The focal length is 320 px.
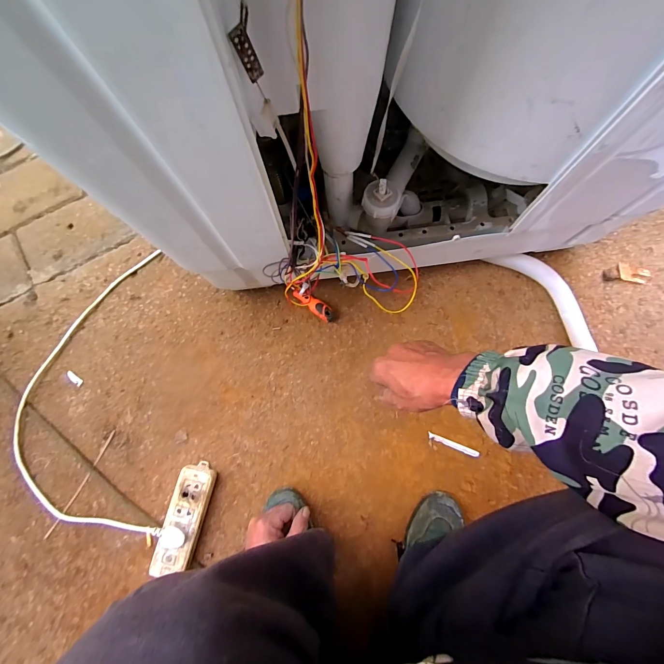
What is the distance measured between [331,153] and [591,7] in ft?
0.831

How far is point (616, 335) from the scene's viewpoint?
0.640m

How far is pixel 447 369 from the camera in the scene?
0.323 meters

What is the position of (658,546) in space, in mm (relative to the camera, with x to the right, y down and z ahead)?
(201, 133, 197)

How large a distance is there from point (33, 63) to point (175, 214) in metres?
0.164

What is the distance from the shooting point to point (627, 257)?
0.674 m

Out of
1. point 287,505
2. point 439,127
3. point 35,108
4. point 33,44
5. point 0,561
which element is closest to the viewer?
point 33,44

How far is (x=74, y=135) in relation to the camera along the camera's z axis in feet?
0.766

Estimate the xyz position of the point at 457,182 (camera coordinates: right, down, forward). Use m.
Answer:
(0.243, -0.289, 0.617)

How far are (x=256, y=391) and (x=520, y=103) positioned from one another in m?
0.561

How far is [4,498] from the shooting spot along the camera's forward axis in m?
0.601

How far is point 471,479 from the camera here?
1.902 feet

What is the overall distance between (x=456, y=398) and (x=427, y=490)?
362 mm

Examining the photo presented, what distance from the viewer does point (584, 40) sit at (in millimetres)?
242

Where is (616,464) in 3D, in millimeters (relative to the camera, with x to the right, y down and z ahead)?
(181, 84, 203)

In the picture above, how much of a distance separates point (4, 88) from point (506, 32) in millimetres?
364

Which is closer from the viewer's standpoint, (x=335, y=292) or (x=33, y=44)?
(x=33, y=44)

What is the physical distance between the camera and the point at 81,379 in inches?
25.06

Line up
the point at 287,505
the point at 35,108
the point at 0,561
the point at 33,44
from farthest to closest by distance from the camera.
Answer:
the point at 0,561
the point at 287,505
the point at 35,108
the point at 33,44

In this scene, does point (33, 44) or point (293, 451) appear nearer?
point (33, 44)

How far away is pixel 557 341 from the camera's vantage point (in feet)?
2.059

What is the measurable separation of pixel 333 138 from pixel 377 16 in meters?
0.115

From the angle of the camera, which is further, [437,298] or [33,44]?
[437,298]
